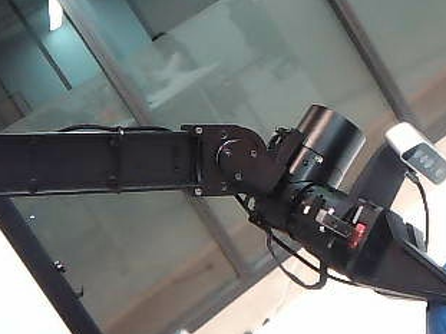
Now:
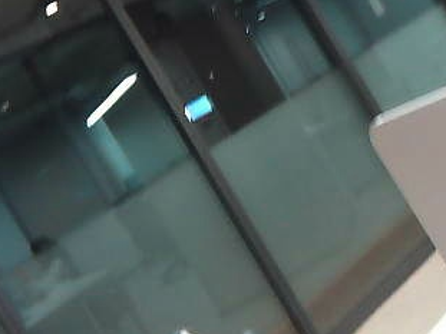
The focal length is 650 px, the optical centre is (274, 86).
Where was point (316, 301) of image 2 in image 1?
[420, 96]
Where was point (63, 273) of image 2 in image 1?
[183, 64]
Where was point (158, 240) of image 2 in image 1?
[268, 37]
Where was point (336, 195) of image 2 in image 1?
out of view
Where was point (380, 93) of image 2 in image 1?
out of view
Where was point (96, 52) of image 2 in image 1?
out of view
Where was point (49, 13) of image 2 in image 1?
out of view
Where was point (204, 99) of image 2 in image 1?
out of view
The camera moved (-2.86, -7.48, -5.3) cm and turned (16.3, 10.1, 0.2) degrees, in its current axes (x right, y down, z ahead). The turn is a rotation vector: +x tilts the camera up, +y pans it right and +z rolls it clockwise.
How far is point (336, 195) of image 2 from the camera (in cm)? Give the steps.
Same point in image 1: out of view, so can't triangulate
Depth by eye: about 349.9 cm
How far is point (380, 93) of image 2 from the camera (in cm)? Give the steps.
Same point in image 1: out of view, so can't triangulate
Depth by eye: about 378.1 cm
